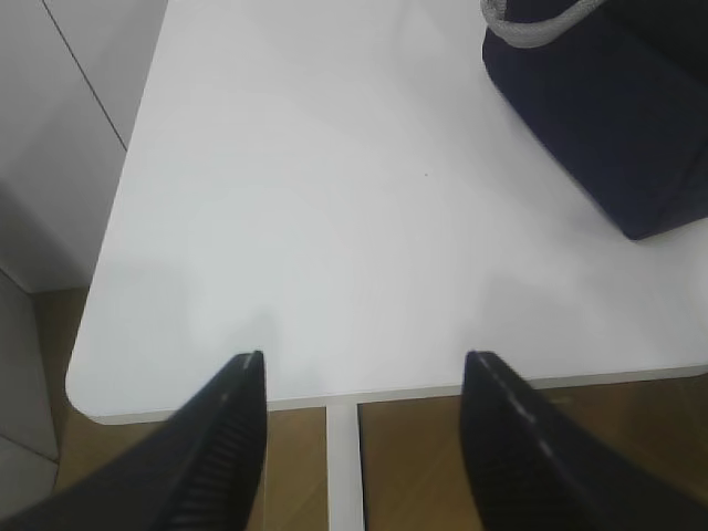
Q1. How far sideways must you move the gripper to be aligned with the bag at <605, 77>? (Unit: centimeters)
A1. right by 15.0 centimeters

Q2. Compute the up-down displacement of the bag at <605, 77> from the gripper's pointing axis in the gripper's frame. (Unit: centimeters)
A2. up by 5.2 centimeters

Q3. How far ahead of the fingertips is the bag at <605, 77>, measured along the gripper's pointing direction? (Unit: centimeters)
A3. 25.3 centimeters

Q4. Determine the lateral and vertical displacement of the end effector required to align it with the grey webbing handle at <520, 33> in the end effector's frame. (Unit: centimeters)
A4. right by 9.3 centimeters; up by 7.8 centimeters

